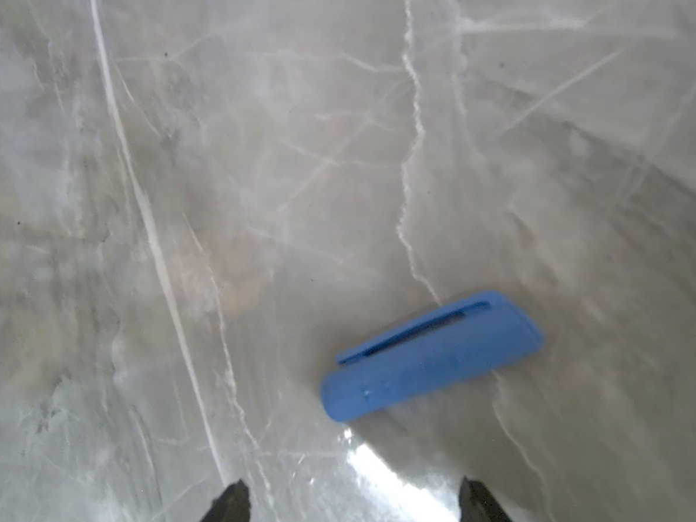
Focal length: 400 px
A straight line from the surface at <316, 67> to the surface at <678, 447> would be 129 mm long.
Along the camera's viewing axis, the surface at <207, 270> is 137 mm out.
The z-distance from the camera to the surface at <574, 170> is 94 mm.
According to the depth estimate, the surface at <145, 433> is 151 mm from the camera.
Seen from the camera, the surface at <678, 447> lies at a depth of 87 mm.
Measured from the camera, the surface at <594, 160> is 92 mm away.
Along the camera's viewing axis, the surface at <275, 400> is 128 mm out.
